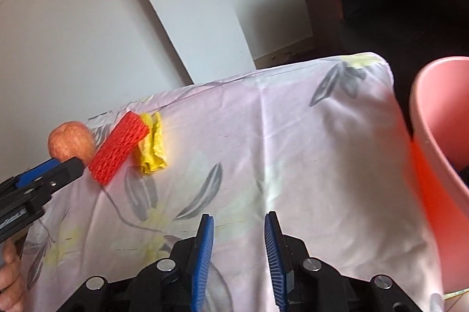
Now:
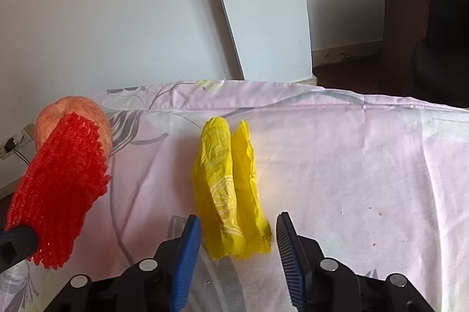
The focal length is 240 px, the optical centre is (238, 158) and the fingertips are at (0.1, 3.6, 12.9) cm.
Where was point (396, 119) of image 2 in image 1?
[241, 86]
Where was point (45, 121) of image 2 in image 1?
[54, 137]
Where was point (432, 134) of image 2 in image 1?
[265, 86]
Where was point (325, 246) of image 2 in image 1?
[194, 157]
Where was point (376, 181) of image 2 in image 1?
[226, 121]
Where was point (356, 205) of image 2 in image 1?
[212, 135]
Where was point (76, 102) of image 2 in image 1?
[70, 125]
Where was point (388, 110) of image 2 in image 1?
[237, 82]
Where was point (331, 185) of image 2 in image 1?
[201, 130]
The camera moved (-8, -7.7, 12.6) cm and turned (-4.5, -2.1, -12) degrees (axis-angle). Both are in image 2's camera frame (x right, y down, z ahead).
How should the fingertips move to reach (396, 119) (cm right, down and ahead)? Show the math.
Match in image 1: (241, 86)
Lens distortion: too large to triangulate
Depth by eye ≈ 14.6 cm
Right of the camera ≈ 11.6 cm
Down from the camera ≈ -2.9 cm
From the fingertips = (right, down, depth) - fingertips = (11.6, -2.9, 14.6) - (0.1, 3.6, 12.9) = (11.5, -6.5, 1.7) cm
Is that point where the fingertips would close? no
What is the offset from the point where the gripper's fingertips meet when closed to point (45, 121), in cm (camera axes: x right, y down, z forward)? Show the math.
Match in image 1: (54, 137)
Lens distortion: too large to triangulate
Depth by eye ≈ 15.5 cm
Right of the camera ≈ -16.6 cm
Down from the camera ≈ -3.3 cm
From the fingertips = (right, down, depth) - fingertips = (-16.6, -3.3, 15.5) - (0.1, 3.6, 12.9) = (-16.7, -6.9, 2.6) cm
Is that point where the fingertips would close? no
